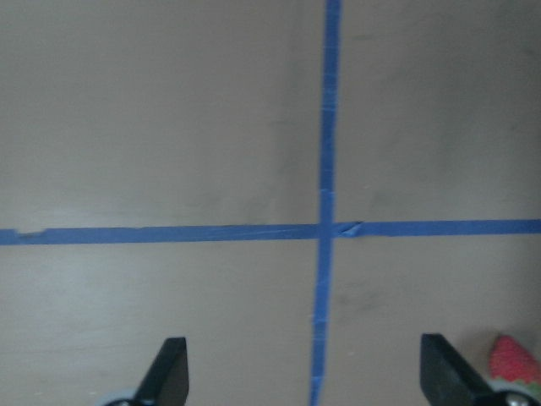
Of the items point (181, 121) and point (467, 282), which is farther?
point (467, 282)

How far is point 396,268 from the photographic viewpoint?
10.23 inches

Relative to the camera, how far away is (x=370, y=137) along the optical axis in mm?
244

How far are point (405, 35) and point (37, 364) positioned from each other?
302 mm

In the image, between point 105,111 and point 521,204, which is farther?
point 521,204

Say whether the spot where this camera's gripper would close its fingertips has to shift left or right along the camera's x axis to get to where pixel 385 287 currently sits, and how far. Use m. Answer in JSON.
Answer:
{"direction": "right", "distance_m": 0.063}

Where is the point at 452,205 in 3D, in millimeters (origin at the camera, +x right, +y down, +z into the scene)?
(119, 1, 257)

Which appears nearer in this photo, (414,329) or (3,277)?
(3,277)

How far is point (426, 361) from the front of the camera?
0.461ft

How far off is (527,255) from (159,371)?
25.9 centimetres

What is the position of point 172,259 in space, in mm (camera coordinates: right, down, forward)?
(-61, 34, 241)

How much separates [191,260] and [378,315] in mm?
129

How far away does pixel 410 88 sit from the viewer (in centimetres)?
24.2

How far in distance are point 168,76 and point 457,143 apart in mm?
183

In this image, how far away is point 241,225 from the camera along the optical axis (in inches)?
9.57

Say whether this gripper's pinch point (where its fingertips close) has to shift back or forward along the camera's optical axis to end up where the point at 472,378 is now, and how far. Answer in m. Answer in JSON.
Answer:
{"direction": "back", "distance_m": 0.047}

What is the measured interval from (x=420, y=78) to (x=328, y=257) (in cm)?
12.5

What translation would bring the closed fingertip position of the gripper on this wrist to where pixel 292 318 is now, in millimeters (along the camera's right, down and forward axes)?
(1, 17, 96)

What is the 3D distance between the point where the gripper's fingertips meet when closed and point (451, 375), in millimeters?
59

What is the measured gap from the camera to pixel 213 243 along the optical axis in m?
0.243

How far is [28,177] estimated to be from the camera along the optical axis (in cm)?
22.4

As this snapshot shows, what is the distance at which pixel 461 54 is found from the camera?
0.242 metres

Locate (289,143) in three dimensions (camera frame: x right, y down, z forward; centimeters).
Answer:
(1.1, -3.7, 23.9)

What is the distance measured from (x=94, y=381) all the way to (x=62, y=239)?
0.093 metres

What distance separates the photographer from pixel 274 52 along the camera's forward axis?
22.9 cm
